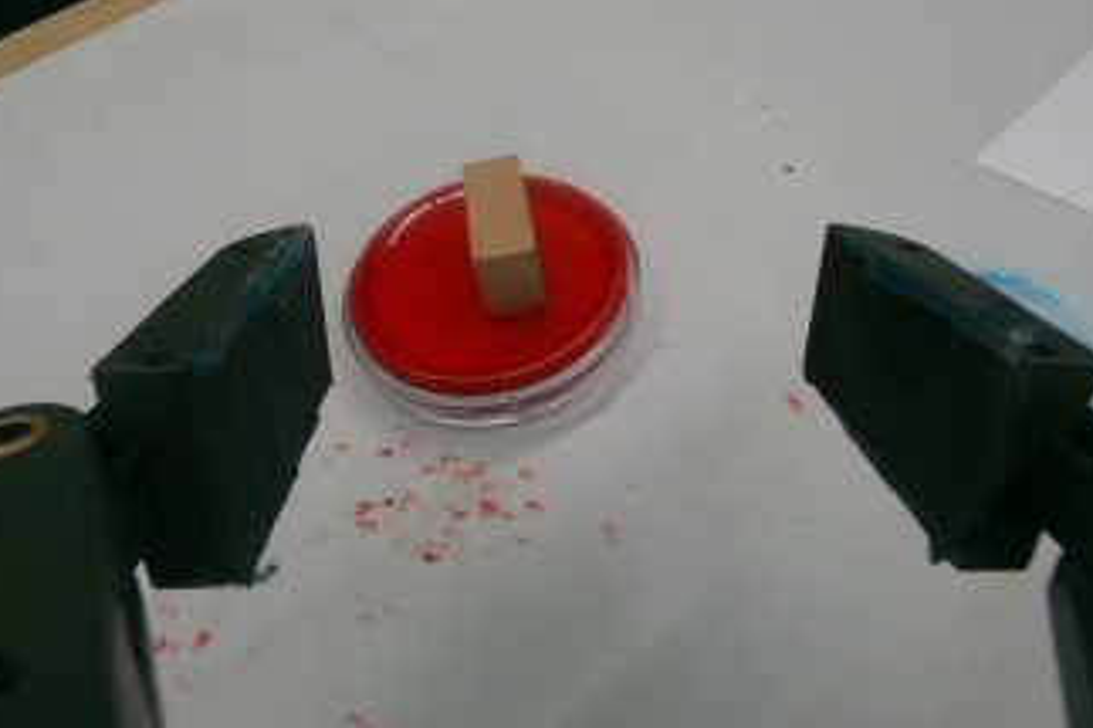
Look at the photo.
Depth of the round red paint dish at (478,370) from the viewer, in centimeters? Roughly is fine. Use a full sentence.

The distance between the lens and the round red paint dish at (478,370) is 18 centimeters.

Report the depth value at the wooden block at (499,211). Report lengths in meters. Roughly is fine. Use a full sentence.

Seen from the camera, the wooden block at (499,211) lies at a depth of 0.18 meters.

